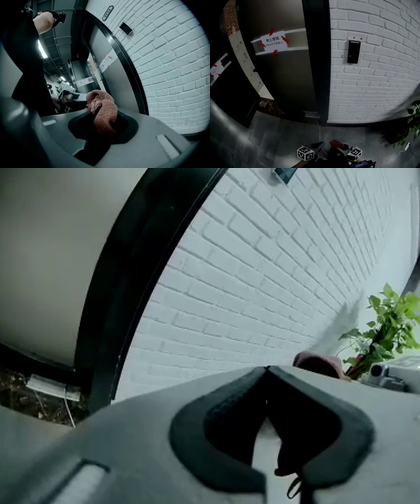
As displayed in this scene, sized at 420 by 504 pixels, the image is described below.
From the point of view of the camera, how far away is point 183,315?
610 millimetres

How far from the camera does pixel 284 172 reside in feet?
1.079

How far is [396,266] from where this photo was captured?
3.458 ft

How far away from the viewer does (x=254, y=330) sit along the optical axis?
777 millimetres

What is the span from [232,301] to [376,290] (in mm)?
1680

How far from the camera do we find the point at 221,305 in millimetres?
628

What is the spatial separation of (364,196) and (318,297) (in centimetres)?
69.6

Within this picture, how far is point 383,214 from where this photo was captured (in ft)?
1.785

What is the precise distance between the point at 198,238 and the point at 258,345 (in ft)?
2.008

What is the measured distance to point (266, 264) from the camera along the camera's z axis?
0.572 metres

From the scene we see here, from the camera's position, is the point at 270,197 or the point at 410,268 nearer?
the point at 270,197

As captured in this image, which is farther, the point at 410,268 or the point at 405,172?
the point at 410,268

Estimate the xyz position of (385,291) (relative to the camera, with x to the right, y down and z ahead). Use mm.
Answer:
(1421, -284, 855)

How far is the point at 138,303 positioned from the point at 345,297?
1254 millimetres

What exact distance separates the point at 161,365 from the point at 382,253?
181.8 centimetres

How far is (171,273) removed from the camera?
0.498 metres

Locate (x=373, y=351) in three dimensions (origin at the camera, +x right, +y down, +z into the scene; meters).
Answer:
(1.166, 0.201, 0.877)

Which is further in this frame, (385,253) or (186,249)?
(385,253)

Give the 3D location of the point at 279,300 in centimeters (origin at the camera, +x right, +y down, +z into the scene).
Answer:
(31.7, -15.7, 71.3)

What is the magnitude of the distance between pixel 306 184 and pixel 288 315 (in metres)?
0.629

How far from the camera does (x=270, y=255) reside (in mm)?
549
